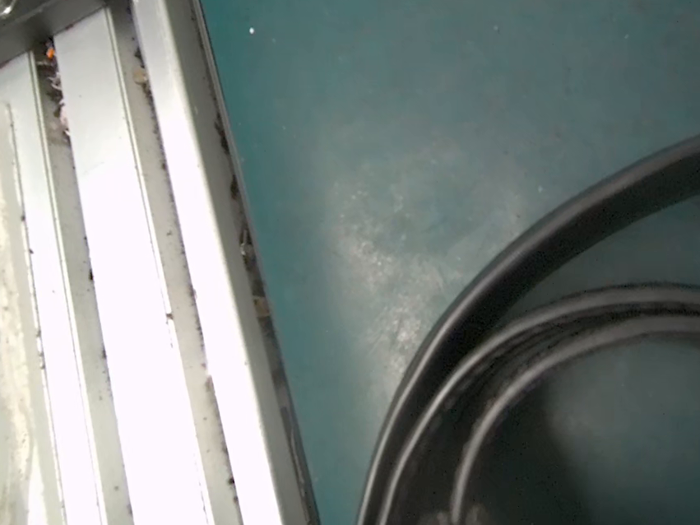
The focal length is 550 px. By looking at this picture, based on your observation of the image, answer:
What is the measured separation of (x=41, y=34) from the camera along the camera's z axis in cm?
18.9

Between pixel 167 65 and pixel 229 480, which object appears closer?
pixel 229 480

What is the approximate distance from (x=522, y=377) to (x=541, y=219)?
3.5 centimetres

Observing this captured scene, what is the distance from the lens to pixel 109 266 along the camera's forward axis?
0.558 ft

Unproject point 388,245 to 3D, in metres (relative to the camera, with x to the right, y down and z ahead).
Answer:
(0.011, -0.004, 0.142)

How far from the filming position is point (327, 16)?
0.524 ft

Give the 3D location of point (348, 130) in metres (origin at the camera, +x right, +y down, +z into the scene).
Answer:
(0.001, -0.034, 0.152)

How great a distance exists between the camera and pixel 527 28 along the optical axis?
5.34 inches

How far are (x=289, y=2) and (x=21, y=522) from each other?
0.15m

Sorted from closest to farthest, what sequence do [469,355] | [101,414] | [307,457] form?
[469,355] < [307,457] < [101,414]

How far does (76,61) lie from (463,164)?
129mm

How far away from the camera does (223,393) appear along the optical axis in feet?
0.49

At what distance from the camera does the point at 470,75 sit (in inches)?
5.50

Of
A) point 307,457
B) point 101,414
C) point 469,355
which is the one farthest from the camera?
point 101,414

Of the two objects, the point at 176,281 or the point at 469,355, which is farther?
the point at 176,281

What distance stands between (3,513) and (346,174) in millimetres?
126

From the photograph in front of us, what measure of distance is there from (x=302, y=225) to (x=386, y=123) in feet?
0.11

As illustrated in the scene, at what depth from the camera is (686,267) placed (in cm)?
11.3

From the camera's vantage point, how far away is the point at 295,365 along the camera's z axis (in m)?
0.15

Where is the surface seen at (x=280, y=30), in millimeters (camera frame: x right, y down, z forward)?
(-19, -64, 165)

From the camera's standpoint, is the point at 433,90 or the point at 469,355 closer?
the point at 469,355

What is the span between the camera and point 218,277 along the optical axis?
0.511 feet

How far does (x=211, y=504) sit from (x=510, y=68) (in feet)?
0.42
